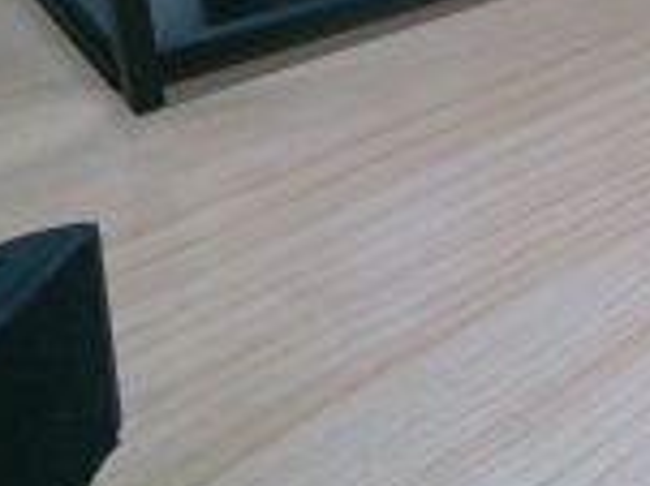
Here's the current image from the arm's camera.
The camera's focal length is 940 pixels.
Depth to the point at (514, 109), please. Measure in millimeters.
~285mm
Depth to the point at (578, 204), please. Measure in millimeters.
~251mm
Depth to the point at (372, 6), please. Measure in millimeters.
~315mm
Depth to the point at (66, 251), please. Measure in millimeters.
~88mm
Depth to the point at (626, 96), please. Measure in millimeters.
~289mm
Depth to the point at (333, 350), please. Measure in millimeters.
~216mm
